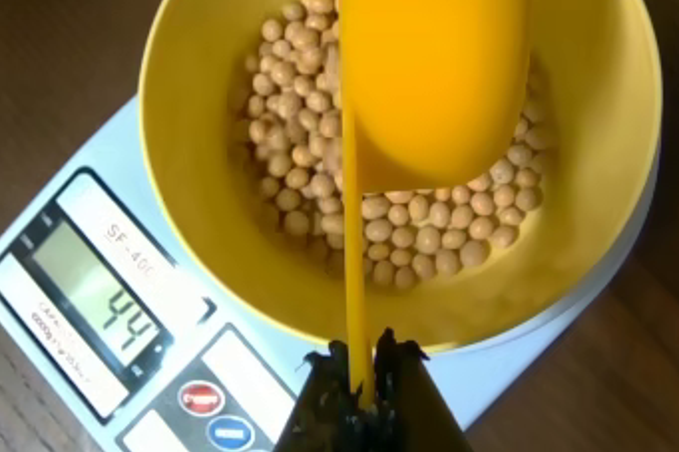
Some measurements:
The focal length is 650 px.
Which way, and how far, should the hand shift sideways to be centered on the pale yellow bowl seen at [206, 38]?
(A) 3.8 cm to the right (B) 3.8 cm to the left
(B) 3.8 cm to the left
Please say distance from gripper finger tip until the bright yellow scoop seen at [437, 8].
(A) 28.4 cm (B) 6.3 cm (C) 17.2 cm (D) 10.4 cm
(B) 6.3 cm
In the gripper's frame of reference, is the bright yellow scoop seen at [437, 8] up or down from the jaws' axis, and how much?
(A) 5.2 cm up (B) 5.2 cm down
(A) 5.2 cm up
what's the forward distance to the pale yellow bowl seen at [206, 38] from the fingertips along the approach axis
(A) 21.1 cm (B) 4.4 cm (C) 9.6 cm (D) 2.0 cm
(C) 9.6 cm
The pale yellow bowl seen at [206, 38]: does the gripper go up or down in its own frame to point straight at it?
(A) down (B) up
(B) up
